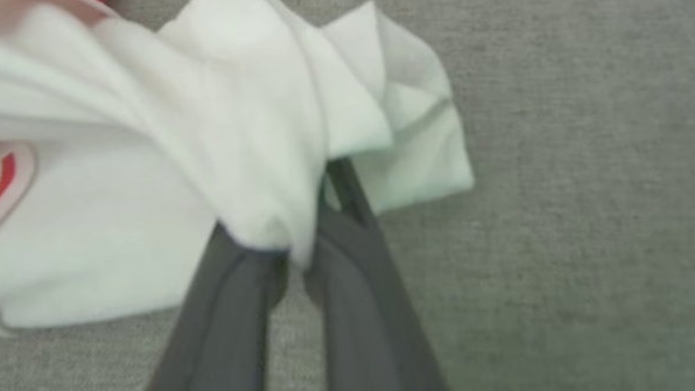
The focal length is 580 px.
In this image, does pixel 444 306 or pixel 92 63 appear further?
pixel 444 306

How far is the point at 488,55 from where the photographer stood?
15.5 centimetres

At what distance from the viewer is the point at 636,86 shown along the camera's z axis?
151 mm

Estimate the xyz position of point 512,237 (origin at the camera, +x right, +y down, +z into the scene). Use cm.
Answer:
(3.8, 0.9, 14.1)

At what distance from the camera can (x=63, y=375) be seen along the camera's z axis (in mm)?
137

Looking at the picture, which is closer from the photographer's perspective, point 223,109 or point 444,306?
point 223,109

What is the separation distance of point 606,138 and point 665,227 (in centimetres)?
2.4

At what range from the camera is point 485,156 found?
146 mm

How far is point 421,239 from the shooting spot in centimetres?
14.1

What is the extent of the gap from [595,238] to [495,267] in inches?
0.95

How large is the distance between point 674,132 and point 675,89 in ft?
0.04

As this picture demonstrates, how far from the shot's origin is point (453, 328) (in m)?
0.14

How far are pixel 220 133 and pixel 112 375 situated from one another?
0.08 meters

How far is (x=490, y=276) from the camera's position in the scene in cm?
13.8

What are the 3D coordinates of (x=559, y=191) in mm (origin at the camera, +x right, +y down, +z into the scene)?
(50, -1, 143)

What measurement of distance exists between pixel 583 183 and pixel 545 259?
0.02m

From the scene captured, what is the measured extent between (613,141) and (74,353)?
0.14 m

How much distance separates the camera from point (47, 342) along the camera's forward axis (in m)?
0.14

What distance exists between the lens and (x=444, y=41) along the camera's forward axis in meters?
0.16

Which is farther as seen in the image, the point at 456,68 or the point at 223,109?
the point at 456,68

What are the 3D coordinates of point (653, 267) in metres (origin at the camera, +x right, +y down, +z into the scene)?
(0.068, 0.016, 0.138)
